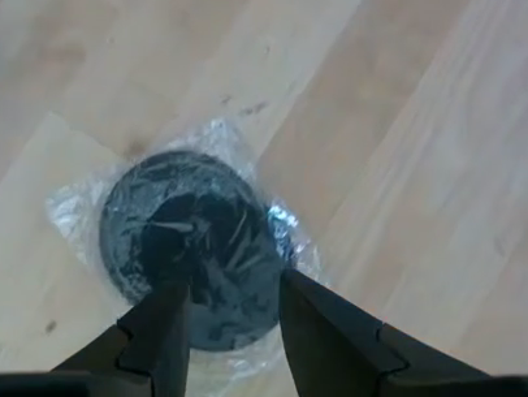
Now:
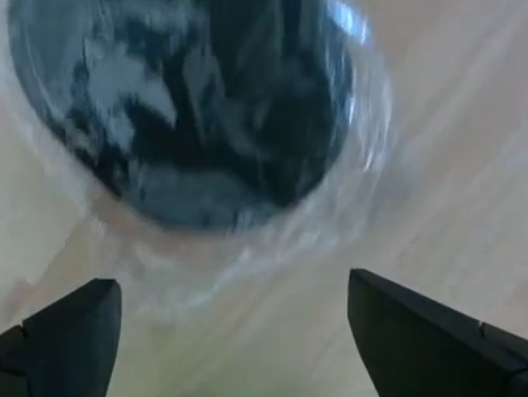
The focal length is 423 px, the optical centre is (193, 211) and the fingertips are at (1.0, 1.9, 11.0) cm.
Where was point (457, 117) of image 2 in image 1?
[364, 266]
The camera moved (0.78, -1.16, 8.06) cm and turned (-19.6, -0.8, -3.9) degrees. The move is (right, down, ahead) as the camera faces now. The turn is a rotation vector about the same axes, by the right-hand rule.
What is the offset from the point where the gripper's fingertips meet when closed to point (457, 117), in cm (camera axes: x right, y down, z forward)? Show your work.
In image 1: (364, 266)
Lens distortion: small
With the camera's turn undone = (364, 266) rotated by (19.6, 0.8, 3.9) degrees = (373, 132)
Parallax in x = 373 - 457 = -84 px
Pixels from centre = 373 - 193 = 180 px
Depth = (focal length × move right - pixels from centre × move ahead) / parallax = (423 × 0.78 - 180 × 8.06) / (-84) = (329.94 - 1450.8) / (-84) = -1120.86 / (-84) = 13.3 cm
Right of the camera = (x - centre x) × depth / focal length = (457 - 193) × 13.3 / 423 = 8.3 cm
Down from the camera = (y - centre y) × depth / focal length = (117 - 211) × 13.3 / 423 = -3.0 cm
From the fingertips = (right, down, depth) - fingertips = (8.3, -3.0, 13.3) - (1.0, 1.9, 11.0) = (7.3, -4.9, 2.3) cm
Between the fingers? no
